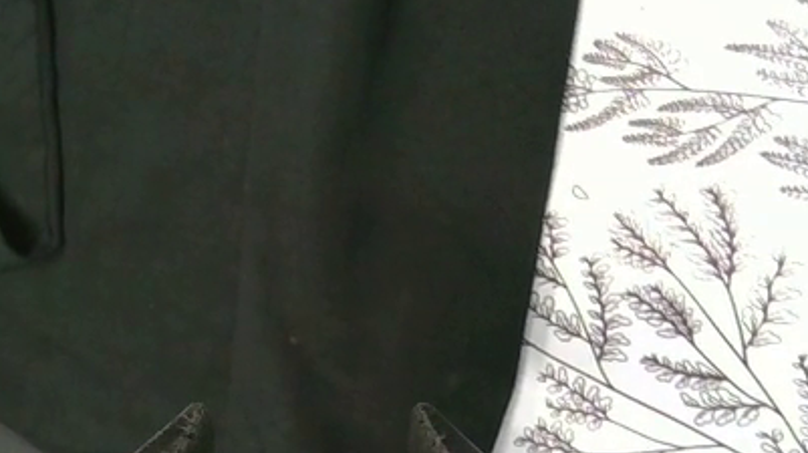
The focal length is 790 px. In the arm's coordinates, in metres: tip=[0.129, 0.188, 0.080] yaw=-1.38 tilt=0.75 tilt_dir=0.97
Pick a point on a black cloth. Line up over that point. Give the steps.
Black cloth: pixel (224, 137)
Where the gripper would land: (456, 318)
Gap right in the image ~ -0.073 m
Gap up in the image ~ 0.040 m
Image right, in the arm's axes = (cos(yaw), sin(yaw)) = (cos(-1.38), sin(-1.38)) = (0.190, -0.982)
Image up, in the arm's axes = (-sin(yaw), cos(yaw)) = (0.982, 0.190)
Move = gap right * image right + gap up * image up = -0.073 * (0.190, -0.982) + 0.040 * (0.982, 0.190) = (0.025, 0.079) m
Goal = tip + move = (0.129, 0.188) + (0.025, 0.079) = (0.154, 0.267) m
Length of the move = sqrt(0.025**2 + 0.079**2) = 0.083 m
Lined up already (within 0.02 m)? 0.083 >= 0.02, so no
